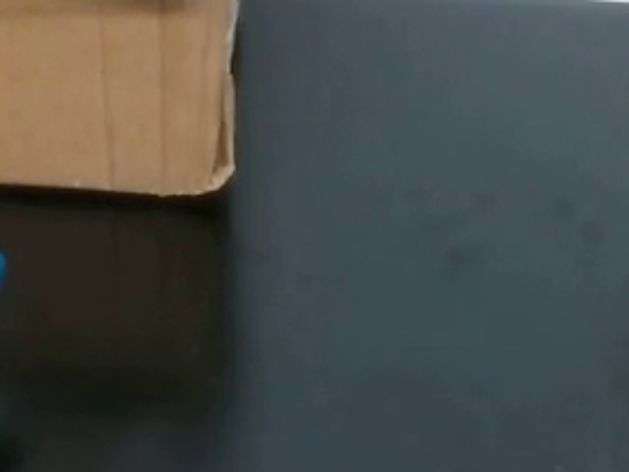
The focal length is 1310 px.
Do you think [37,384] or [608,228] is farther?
[608,228]

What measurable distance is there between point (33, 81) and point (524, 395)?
0.641 ft

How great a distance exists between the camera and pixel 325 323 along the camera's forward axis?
443 millimetres

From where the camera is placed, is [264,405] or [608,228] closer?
[264,405]

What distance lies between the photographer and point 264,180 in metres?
0.500

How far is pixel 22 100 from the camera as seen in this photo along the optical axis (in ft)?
1.509

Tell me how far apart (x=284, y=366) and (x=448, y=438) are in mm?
59

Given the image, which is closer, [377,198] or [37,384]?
[37,384]

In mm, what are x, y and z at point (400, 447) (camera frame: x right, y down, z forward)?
(27, 66, 404)

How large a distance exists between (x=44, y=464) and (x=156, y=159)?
0.133 metres

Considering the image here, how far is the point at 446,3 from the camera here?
2.018 feet

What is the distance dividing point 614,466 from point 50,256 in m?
0.202

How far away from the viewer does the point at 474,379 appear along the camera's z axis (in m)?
0.429

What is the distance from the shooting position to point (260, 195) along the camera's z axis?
493 mm

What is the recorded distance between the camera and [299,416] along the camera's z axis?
0.410 m

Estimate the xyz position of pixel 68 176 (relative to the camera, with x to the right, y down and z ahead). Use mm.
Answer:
(-88, -21, 481)

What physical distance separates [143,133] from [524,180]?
0.494ft

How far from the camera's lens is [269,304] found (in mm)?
448

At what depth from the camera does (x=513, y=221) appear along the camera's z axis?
0.496 meters

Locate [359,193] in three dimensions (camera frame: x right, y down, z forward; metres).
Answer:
(0.017, -0.016, 0.500)

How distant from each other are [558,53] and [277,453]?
0.896 feet
